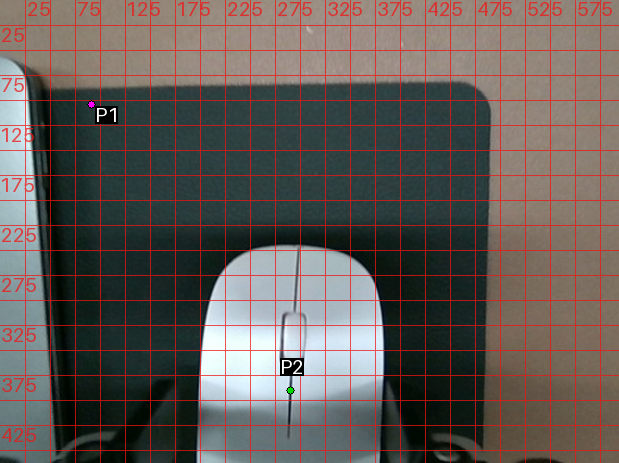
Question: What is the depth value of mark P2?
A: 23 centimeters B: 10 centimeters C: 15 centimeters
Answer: C

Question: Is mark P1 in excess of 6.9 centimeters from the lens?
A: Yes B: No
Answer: A

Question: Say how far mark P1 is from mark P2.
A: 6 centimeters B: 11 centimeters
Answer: B

